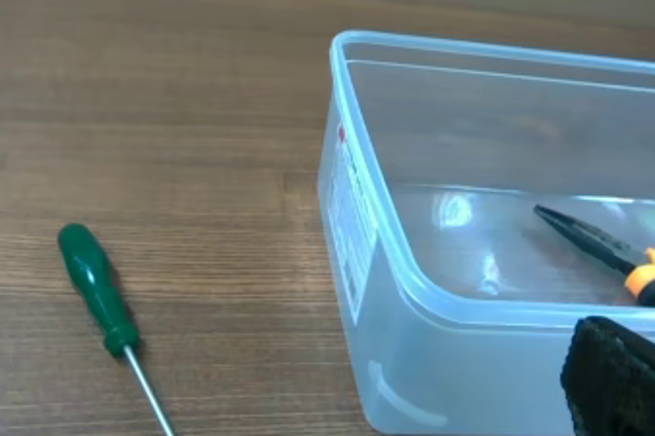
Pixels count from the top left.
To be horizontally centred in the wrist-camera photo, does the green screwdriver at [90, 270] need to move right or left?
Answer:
right
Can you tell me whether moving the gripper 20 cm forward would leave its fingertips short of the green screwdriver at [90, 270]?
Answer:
no
